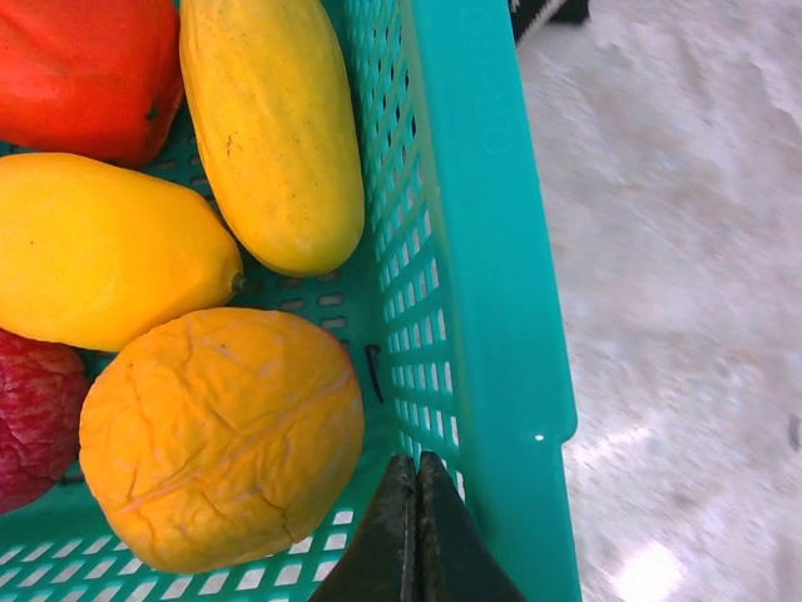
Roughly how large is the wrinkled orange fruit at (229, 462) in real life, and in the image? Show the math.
Real size: about 6.1 cm
Edges: (187, 313), (257, 558)
Apparent size = sqrt((257 - 187)^2 + (558 - 313)^2) = 255 px
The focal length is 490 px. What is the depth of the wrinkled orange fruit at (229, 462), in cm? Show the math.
Distance = focal length * real size / apparent size = 490 * 6.1 / 255 = 11.7 cm
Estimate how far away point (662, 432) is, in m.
0.17
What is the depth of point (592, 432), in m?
0.18
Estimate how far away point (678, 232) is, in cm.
18.2
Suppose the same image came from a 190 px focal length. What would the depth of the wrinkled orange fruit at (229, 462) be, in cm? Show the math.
Distance = focal length * real size / apparent size = 190 * 6.1 / 255 = 4.5 cm
